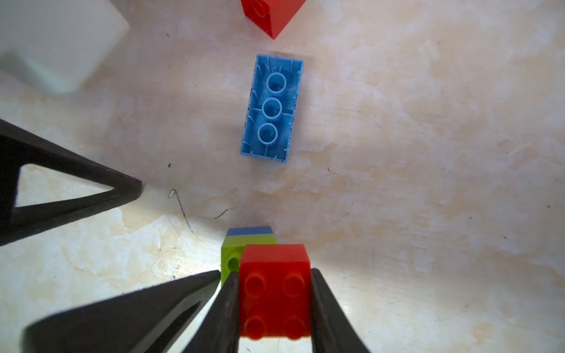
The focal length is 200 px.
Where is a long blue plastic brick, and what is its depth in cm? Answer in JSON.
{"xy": [275, 87], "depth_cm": 13.7}
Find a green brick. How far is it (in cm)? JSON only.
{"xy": [234, 244], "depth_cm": 11.9}
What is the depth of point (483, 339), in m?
0.134
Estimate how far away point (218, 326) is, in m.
0.063
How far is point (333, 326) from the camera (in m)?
0.062
